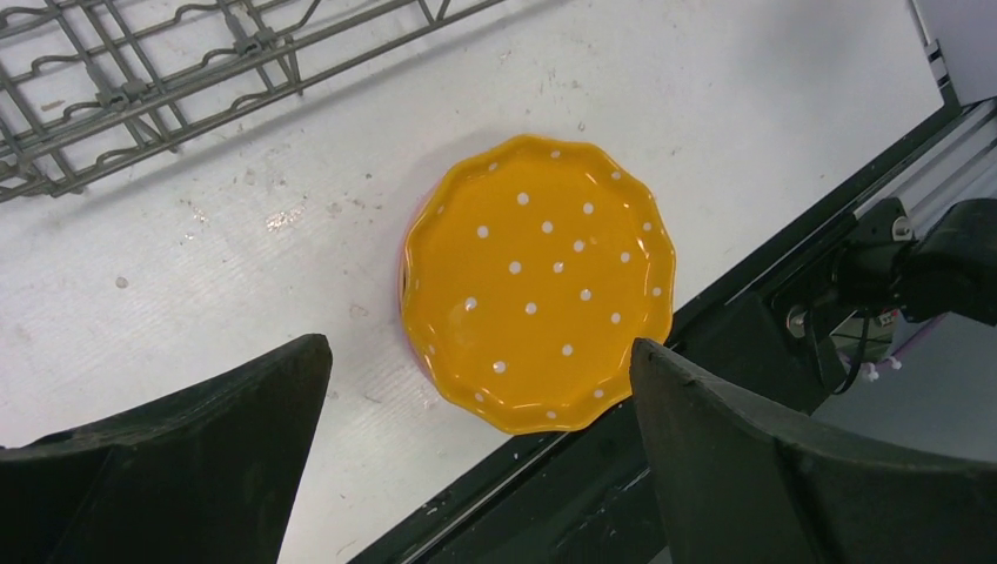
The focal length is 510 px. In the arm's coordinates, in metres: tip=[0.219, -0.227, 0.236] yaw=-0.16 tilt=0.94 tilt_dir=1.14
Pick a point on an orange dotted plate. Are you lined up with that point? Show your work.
Orange dotted plate: at (537, 261)
Where the gripper would land if lowered vertically: (384, 315)
Error right in the picture ≈ 0.096 m
Error up in the picture ≈ 0.038 m
Picture right, in the arm's axes = (cos(yaw), sin(yaw)) = (cos(-0.16), sin(-0.16)) = (0.987, -0.159)
Picture up, in the arm's axes = (-sin(yaw), cos(yaw)) = (0.159, 0.987)
Move = error right × picture right + error up × picture up = 0.096 × (0.987, -0.159) + 0.038 × (0.159, 0.987) = (0.101, 0.022) m
New position = tip + move = (0.219, -0.227) + (0.101, 0.022) = (0.320, -0.205) m
Length of the move = √(0.101² + 0.022²) = 0.103 m
Lined up (within 0.02 m)? 0.103 ≥ 0.02, so no
